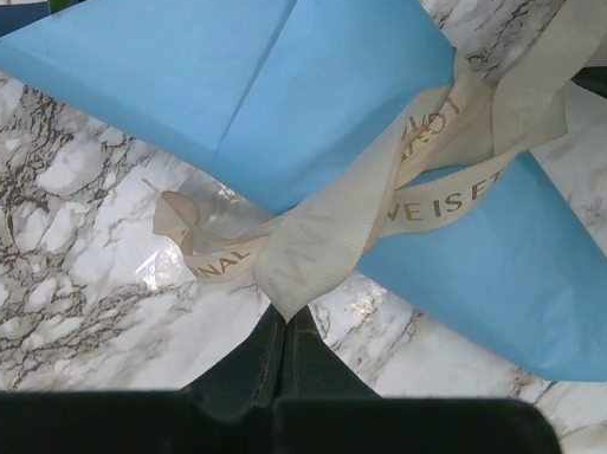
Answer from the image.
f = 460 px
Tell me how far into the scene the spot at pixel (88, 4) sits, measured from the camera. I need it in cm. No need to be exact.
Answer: Seen from the camera, the spot at pixel (88, 4) lies at a depth of 15 cm.
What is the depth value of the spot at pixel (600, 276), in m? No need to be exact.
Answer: The spot at pixel (600, 276) is at a depth of 0.22 m.
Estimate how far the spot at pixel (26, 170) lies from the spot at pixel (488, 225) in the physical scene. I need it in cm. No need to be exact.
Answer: The straight-line distance between the spot at pixel (488, 225) and the spot at pixel (26, 170) is 24 cm.
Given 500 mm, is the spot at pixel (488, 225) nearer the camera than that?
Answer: yes
